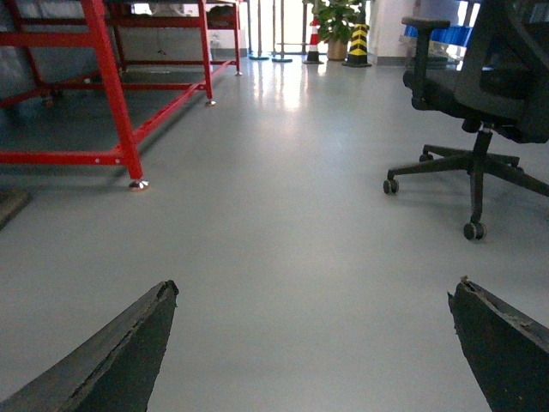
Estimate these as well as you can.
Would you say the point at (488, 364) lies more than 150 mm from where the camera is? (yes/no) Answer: no
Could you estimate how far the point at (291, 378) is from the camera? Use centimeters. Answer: 70.2 cm
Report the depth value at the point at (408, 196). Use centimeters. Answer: 136.6 cm
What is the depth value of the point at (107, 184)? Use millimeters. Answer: 1444 mm
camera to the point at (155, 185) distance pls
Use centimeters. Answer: 142.9 cm
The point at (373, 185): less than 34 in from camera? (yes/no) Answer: no
